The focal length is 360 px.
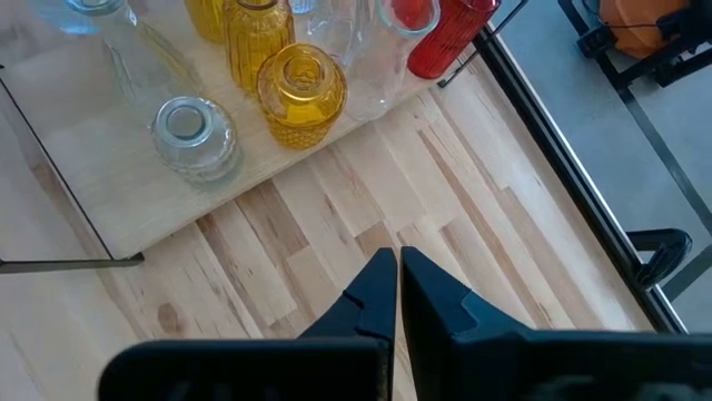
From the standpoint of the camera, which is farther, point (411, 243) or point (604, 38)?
point (604, 38)

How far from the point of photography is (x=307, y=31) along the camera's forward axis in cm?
37.9

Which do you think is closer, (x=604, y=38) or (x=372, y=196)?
(x=372, y=196)

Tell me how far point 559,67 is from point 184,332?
179.6cm

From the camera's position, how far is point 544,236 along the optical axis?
45.5 cm

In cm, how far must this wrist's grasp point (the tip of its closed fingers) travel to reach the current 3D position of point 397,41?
20.8

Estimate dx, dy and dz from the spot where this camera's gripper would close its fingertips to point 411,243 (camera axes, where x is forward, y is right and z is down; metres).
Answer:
(0.307, 0.045, 0.030)

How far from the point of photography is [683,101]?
1.735 metres

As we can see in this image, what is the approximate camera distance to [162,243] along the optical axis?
0.359 metres

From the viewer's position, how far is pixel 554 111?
5.128 feet

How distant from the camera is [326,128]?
312 millimetres

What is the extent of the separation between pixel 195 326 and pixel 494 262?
0.337 meters

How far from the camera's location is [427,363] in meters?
0.074

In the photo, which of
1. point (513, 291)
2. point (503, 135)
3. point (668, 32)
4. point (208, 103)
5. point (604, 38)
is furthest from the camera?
point (604, 38)

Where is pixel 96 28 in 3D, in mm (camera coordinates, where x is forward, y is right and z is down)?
(233, -174, -112)

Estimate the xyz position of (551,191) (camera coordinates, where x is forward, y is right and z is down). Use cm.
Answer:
(46.9, 24.6, -1.3)

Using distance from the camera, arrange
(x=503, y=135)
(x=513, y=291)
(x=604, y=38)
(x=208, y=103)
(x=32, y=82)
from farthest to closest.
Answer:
(x=604, y=38)
(x=503, y=135)
(x=513, y=291)
(x=32, y=82)
(x=208, y=103)

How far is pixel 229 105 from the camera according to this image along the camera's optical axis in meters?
0.352

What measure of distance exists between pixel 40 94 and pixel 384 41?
0.306m

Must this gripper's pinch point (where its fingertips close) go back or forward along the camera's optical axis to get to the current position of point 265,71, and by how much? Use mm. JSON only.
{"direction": "forward", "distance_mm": 160}

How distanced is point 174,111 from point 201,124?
1.9cm

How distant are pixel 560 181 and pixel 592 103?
4.727 ft

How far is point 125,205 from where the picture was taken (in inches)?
12.49

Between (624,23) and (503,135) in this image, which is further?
(624,23)

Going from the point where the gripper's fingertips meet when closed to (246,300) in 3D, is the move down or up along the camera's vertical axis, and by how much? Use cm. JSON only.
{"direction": "down", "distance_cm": 8.3}

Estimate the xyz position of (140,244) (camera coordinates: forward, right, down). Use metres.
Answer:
(0.315, -0.195, 0.038)

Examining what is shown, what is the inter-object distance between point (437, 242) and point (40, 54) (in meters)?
0.431
